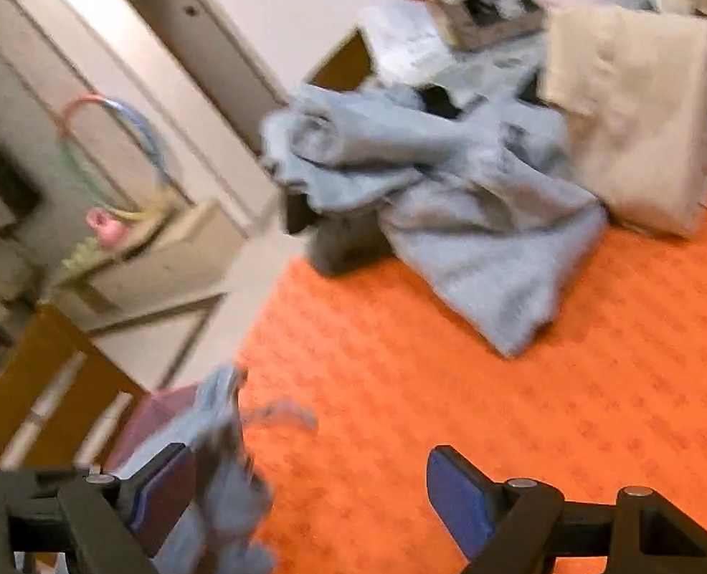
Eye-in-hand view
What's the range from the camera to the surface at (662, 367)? 28.1 cm
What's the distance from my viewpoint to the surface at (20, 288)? 365.0 cm
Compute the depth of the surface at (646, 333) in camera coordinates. 30.6 cm
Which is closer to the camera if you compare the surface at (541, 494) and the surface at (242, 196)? the surface at (541, 494)
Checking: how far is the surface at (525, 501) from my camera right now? 8.6 cm
